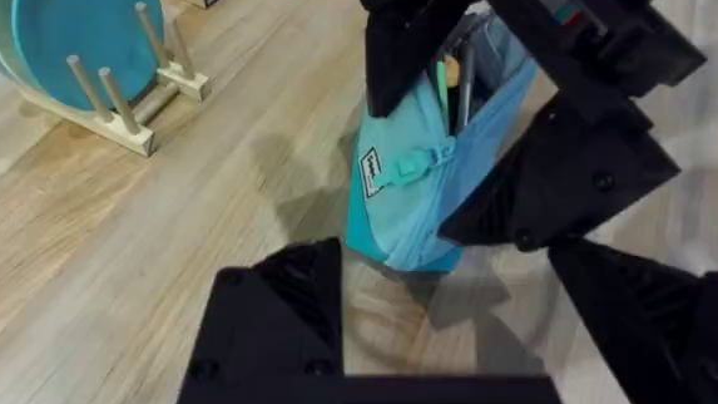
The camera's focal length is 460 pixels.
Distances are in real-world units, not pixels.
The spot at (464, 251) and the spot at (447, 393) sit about 23.4 centimetres from each other.
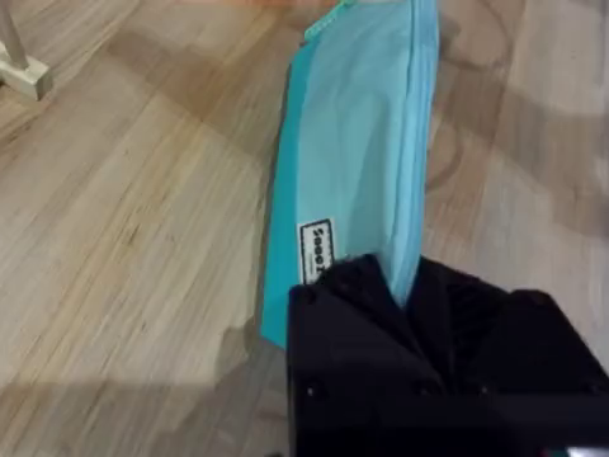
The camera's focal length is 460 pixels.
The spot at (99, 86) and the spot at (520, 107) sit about 32.1 centimetres from each other.
